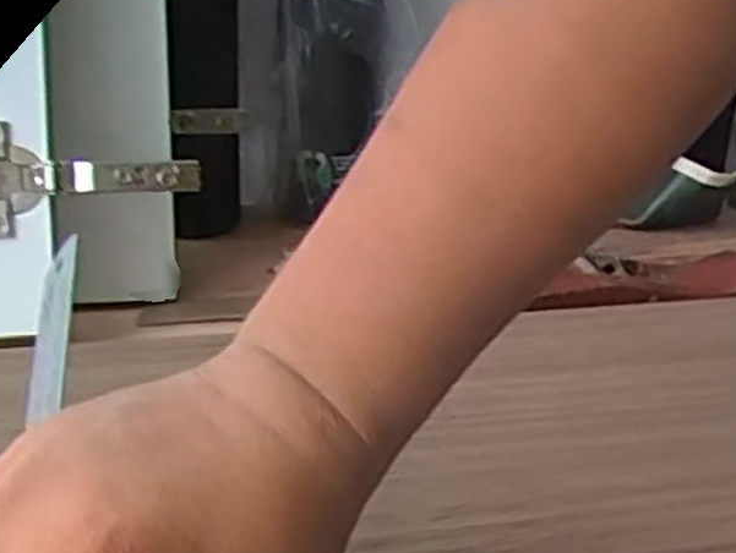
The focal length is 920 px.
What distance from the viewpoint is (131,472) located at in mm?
212

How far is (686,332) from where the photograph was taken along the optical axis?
526mm

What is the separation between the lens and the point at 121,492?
0.205 meters

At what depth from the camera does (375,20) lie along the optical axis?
26.67 inches

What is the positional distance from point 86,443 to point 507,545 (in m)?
0.187

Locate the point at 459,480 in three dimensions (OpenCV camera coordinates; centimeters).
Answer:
(3.8, 8.5, 38.7)

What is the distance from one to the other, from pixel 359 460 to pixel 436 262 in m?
0.056

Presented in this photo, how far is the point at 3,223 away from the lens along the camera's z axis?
0.493 metres

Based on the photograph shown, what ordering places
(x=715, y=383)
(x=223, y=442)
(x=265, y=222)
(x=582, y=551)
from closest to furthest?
(x=223, y=442) → (x=582, y=551) → (x=715, y=383) → (x=265, y=222)

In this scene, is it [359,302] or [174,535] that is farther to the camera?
[359,302]

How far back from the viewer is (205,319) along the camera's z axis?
0.564m

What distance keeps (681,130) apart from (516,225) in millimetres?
65

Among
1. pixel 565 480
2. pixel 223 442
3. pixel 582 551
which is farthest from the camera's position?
pixel 565 480

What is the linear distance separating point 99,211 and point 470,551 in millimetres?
287

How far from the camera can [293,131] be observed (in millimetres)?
744

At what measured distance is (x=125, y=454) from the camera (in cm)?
21.8

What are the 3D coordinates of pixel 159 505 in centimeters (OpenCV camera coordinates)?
(-4.6, 5.1, 20.6)

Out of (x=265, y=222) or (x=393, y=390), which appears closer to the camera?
(x=393, y=390)

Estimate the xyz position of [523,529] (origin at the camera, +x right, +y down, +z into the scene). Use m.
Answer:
(0.060, 0.098, 0.359)

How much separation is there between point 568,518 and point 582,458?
4.4 cm

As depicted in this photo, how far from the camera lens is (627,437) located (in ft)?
1.382

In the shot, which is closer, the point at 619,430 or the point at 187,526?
the point at 187,526

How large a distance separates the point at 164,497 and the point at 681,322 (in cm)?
40.5
